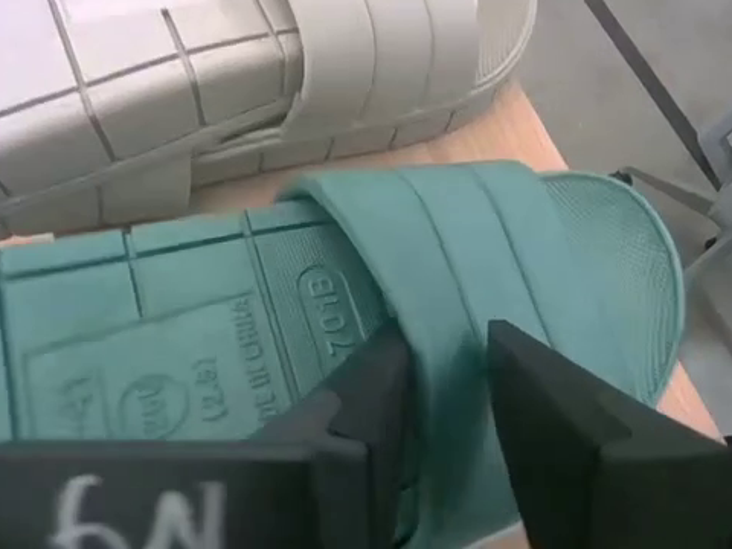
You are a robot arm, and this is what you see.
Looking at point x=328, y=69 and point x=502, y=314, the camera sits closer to point x=502, y=314.
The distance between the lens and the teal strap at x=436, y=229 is 11.6 centimeters.
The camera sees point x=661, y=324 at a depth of 13.7 centimeters.
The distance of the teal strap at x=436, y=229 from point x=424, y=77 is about 7.6 centimeters.
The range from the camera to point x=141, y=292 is 10.8 centimeters.
